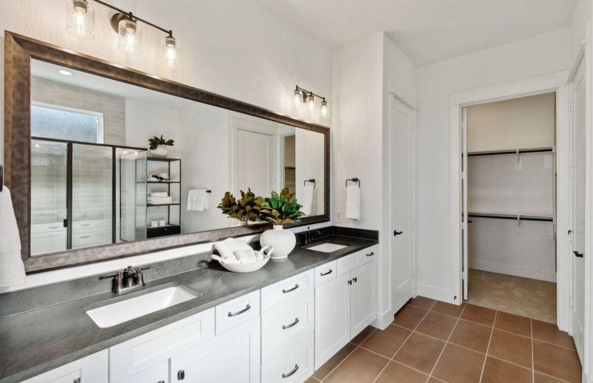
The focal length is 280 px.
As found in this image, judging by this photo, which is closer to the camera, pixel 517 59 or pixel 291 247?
pixel 291 247

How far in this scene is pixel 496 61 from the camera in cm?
309

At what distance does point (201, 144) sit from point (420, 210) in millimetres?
2841

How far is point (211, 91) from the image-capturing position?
1978 millimetres

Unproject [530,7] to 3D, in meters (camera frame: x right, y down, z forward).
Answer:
(1.99, -1.57, 2.40)

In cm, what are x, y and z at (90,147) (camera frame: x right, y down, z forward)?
(-103, -22, 142)

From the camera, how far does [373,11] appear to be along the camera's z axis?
2.46m

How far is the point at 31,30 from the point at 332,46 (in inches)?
101

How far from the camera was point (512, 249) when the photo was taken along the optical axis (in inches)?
169

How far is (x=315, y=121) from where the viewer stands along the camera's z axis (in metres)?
2.97

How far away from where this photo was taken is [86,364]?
974mm

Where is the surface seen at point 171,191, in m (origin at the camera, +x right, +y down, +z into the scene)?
(-0.79, 0.00, 1.79)

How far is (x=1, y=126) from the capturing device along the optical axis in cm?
118

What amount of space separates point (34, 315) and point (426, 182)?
3.67 meters

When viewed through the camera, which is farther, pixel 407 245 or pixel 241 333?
pixel 407 245

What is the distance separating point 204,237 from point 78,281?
2.37ft

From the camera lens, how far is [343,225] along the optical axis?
121 inches

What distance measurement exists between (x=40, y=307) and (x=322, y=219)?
7.39 feet

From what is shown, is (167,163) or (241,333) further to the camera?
(167,163)

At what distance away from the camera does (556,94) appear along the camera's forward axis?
9.09 ft

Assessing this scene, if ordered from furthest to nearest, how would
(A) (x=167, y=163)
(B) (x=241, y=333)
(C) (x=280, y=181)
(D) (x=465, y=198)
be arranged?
1. (D) (x=465, y=198)
2. (C) (x=280, y=181)
3. (A) (x=167, y=163)
4. (B) (x=241, y=333)

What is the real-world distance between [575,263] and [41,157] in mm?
3815

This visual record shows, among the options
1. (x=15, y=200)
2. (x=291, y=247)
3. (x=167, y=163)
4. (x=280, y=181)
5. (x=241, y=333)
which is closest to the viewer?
(x=15, y=200)
